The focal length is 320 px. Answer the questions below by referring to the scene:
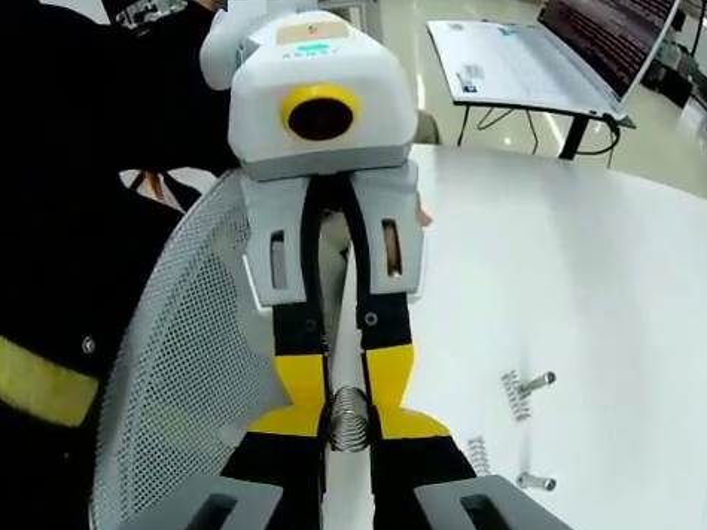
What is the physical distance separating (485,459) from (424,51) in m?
3.046

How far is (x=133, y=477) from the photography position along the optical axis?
141 mm

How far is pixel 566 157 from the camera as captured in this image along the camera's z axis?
1.866ft

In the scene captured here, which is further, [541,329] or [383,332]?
[541,329]

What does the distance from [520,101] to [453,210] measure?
0.174 meters

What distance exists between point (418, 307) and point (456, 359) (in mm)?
70

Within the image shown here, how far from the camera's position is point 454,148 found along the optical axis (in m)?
0.474

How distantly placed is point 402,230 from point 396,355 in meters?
0.055

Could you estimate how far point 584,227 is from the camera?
0.368m

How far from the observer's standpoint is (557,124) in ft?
5.552

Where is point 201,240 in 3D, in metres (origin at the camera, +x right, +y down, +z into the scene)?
(-0.117, -0.019, 0.224)

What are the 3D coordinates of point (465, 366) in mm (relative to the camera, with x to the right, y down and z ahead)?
(114, 103, 294)

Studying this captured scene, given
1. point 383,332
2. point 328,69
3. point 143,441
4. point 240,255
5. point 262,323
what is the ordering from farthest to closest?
point 262,323, point 240,255, point 143,441, point 383,332, point 328,69

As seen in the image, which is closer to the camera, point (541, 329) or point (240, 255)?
point (240, 255)

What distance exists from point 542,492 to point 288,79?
37.2 centimetres

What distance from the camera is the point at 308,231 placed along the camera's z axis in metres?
0.145

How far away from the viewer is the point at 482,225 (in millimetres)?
385

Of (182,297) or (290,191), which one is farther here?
(182,297)

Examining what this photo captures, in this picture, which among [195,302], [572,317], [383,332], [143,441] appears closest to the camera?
[383,332]

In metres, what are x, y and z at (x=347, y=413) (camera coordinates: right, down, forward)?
(-0.002, 0.059, 0.115)

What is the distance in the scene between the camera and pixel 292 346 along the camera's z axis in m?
0.132

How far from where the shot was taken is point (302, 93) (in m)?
0.091

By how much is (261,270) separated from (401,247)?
0.063 metres
